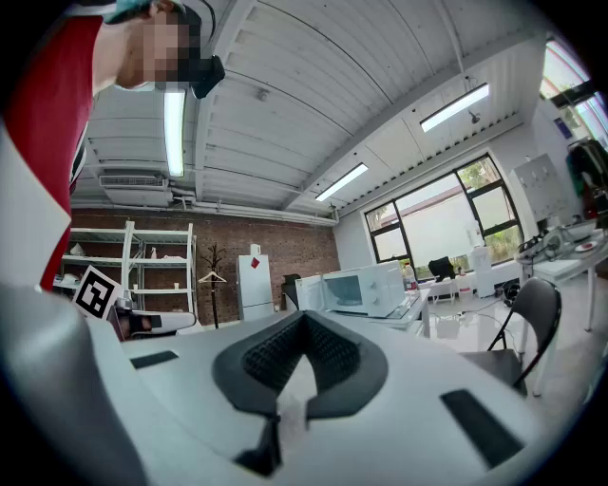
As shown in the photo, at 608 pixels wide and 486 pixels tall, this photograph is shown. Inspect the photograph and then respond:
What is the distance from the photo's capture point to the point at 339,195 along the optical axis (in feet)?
10.98

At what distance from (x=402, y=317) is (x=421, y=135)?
9.255 feet

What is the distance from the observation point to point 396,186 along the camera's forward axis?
282.7cm

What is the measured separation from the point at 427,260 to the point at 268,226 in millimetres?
3718

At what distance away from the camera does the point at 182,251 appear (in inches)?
82.19

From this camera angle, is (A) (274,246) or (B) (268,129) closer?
(B) (268,129)

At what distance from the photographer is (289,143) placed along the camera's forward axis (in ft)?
5.90

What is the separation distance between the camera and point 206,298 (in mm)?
2140

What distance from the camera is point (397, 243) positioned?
3.17 m

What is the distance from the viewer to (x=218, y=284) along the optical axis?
2.32 m

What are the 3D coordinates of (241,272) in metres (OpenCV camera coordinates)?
(-0.973, 0.474, 2.094)

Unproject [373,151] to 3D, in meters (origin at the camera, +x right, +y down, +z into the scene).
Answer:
(1.176, -1.549, 2.062)

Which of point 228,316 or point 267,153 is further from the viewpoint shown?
point 228,316

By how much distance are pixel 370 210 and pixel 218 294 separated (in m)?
4.11

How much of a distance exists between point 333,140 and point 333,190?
86.2 centimetres

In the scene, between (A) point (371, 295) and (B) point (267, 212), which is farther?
(B) point (267, 212)

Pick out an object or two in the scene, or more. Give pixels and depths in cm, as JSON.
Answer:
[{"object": "microwave", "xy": [357, 290], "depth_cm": 72.2}]

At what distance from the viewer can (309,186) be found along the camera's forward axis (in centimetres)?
257.7
